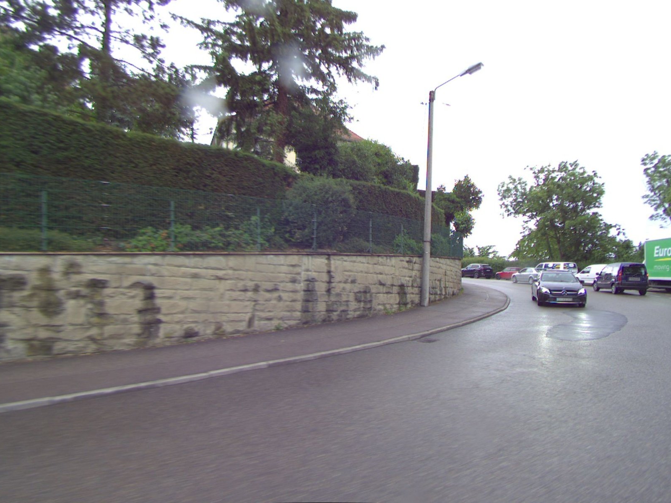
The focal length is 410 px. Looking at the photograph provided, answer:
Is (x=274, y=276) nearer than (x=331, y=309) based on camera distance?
Yes

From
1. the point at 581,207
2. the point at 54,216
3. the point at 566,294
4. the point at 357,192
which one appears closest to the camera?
the point at 54,216

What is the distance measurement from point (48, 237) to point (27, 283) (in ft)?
2.93

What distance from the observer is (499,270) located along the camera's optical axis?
47.7 metres

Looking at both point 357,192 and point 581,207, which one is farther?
point 581,207

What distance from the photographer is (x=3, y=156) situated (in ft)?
23.4

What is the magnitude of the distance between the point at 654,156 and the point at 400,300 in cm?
4081

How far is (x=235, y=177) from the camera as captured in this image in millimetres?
9939

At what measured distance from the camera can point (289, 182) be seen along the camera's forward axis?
1165cm

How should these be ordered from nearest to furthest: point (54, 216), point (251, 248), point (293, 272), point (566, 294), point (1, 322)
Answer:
point (1, 322) → point (54, 216) → point (251, 248) → point (293, 272) → point (566, 294)

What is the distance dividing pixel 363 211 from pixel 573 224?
3626cm

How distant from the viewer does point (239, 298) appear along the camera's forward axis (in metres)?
9.32

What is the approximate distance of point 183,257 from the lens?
848 cm

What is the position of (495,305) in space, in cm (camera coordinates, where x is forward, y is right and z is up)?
(1637, 629, -204)

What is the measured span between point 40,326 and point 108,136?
144 inches

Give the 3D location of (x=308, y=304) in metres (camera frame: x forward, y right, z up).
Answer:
(10.80, -0.72, -1.35)

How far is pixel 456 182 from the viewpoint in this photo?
22.9 metres

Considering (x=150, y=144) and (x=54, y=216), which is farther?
(x=150, y=144)

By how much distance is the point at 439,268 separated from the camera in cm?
1807

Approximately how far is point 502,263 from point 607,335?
45514mm

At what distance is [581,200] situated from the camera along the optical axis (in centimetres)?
4579

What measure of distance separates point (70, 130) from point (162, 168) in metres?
1.76

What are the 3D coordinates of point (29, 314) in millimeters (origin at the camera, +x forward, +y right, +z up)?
(6777, -5102, -1010)
